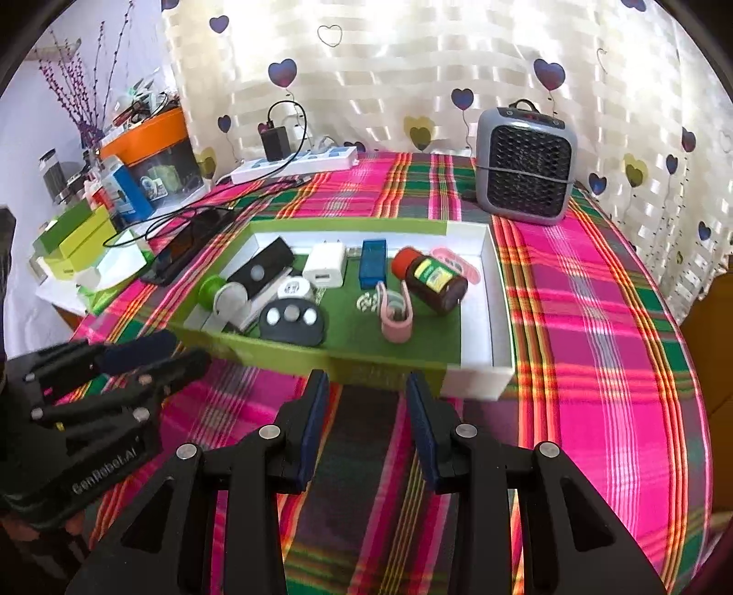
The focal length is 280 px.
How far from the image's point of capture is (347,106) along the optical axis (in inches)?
17.49

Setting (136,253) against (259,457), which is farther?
(136,253)

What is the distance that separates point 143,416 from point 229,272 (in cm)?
19.3

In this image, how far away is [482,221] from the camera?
28.8 centimetres

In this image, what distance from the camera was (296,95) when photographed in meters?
0.437

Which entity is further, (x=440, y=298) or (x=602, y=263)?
(x=602, y=263)

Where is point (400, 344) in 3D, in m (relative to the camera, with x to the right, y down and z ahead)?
(0.024, 0.026, 0.190)

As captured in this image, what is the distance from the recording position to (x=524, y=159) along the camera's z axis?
0.230 meters

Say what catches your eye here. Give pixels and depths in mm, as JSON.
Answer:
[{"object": "key fob", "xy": [293, 320], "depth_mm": 192}, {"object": "green-walled tray", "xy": [380, 373], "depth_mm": 153}]

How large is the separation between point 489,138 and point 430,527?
0.329 metres

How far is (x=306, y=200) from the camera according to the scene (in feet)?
1.188

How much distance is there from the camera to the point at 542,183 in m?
0.239

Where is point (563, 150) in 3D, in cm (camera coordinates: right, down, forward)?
(20.5, -16.2, 20.4)

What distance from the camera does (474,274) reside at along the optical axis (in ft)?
0.715

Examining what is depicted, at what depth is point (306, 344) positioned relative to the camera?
18.9cm

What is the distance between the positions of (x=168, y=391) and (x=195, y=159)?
0.574 m

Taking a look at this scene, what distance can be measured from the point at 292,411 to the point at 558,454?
0.087 meters

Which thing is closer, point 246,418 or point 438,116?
point 246,418
